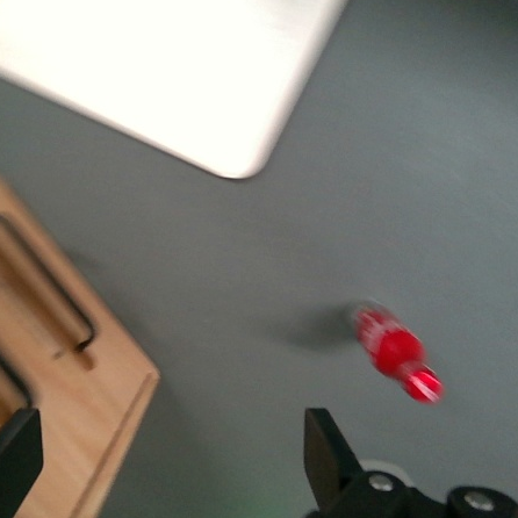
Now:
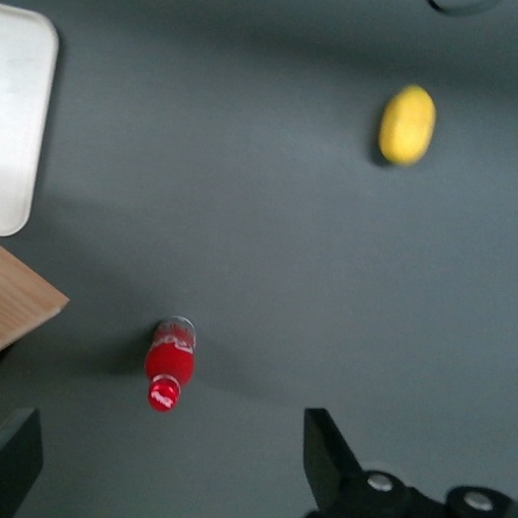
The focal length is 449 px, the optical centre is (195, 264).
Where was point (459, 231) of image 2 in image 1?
out of view
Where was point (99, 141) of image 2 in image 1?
[362, 106]
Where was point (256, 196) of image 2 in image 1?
[507, 206]
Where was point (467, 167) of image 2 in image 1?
out of view
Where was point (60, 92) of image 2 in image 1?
[339, 45]
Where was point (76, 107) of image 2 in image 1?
[349, 65]
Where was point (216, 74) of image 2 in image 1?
[512, 65]
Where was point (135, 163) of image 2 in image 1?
[392, 139]
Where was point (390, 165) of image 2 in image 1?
out of view
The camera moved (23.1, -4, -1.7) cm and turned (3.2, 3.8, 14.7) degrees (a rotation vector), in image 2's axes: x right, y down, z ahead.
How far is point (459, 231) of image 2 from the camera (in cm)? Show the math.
Same point in image 1: out of view, so can't triangulate
Depth by eye ≈ 57.4 cm
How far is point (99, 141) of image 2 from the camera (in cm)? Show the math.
Same point in image 1: (362, 106)
Lens distortion: small
Without the rotation = (362, 106) rotated by (-3.2, -3.8, -14.7) degrees = (286, 104)
Disparity in x = 286 - 99 = 187 px
Pixels from centre = 286 - 195 = 91 px
Depth = (focal length * move right - pixels from centre * move ahead) / disparity = (449 * 23.1 - 91 * (-1.7)) / 187 = (10371.9 - (-154.7)) / 187 = 10526.6 / 187 = 56.3 cm
